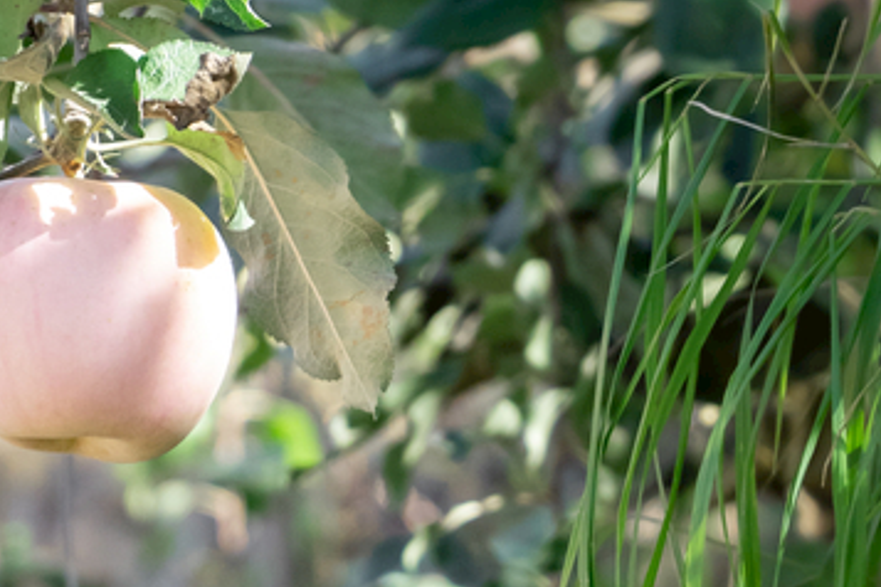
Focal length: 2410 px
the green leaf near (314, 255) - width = 0.036 m
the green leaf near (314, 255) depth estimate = 0.631 m
